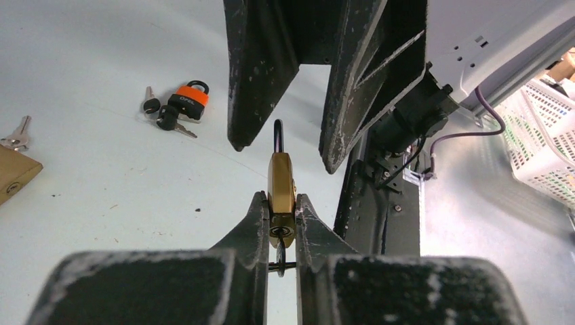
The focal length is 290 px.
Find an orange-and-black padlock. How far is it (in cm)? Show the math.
Position in the image: (188, 99)
Endpoints: (177, 91), (206, 104)
Size in the image = √((206 − 177)² + (104 − 91)²) = 32 px
True size ≈ 4.2 cm
Depth = focal length × true size ÷ size in the image = 290 × 4.2 ÷ 32 = 38.1 cm
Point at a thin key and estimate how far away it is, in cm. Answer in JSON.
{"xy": [152, 104], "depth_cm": 38.3}
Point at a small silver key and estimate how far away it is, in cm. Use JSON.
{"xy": [17, 140], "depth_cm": 30.3}
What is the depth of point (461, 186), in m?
0.54
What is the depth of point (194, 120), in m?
0.41
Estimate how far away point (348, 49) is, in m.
0.11
